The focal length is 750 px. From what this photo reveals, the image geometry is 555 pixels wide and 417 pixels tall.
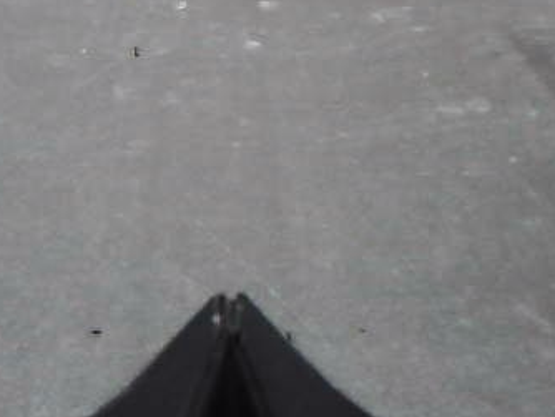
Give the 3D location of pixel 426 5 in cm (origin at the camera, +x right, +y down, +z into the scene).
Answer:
(11.0, -15.1, 56.3)

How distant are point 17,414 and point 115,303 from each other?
59 millimetres

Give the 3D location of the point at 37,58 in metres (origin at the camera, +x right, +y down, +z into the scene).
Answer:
(-0.151, -0.094, 0.462)

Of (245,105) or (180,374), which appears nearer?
(180,374)

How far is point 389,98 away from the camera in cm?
44.3

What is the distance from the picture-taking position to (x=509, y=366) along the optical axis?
0.28m

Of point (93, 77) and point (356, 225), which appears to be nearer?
point (356, 225)

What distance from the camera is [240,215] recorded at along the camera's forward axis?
346 millimetres

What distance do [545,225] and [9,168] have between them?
255mm

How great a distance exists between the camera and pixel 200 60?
1.547ft

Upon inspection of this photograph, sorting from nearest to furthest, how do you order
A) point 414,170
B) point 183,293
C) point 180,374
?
point 180,374, point 183,293, point 414,170

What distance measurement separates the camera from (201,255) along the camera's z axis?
0.32 metres

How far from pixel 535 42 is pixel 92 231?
13.39 inches

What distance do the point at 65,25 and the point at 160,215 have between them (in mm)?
226

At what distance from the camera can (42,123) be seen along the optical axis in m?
0.40

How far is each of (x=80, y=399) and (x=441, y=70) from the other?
316 millimetres

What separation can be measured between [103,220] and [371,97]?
18.5cm

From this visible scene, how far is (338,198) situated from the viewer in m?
0.36

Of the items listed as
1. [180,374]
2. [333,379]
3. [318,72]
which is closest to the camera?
[180,374]

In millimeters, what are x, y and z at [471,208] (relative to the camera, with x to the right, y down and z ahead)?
(90, 0, 359)

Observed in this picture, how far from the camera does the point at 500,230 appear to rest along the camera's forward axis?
348 mm

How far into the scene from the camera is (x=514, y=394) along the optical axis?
274 millimetres

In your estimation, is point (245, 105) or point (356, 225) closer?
point (356, 225)
